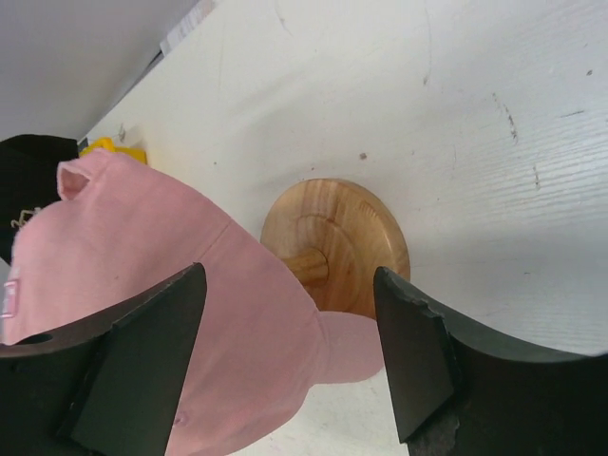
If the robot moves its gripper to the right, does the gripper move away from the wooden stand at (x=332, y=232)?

No

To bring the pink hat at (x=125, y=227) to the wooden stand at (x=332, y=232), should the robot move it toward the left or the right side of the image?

Right

